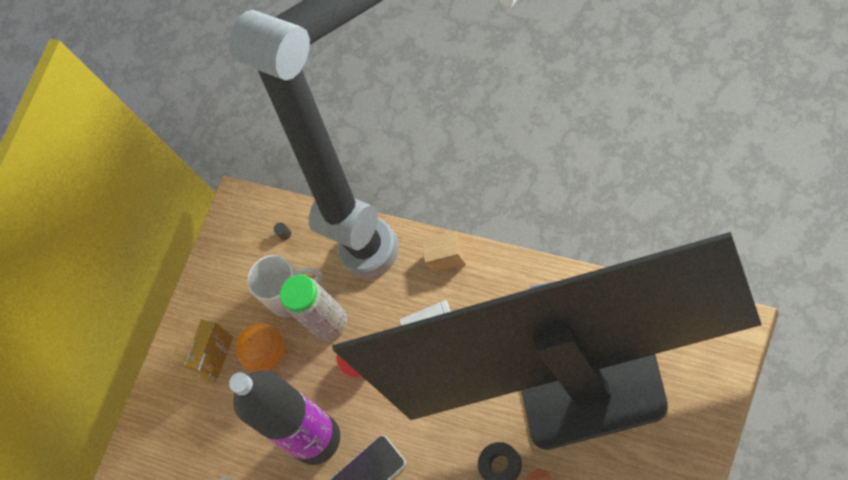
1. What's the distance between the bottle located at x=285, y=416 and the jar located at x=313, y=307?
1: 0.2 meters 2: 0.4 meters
1: 0.2 meters
